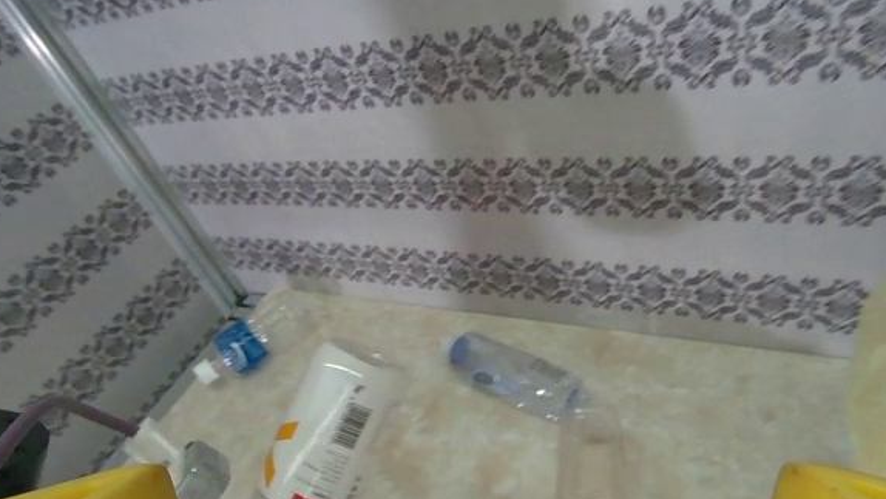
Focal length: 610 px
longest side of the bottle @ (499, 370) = 164 millimetres
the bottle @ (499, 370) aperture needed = 59 millimetres
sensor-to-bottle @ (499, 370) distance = 699 millimetres
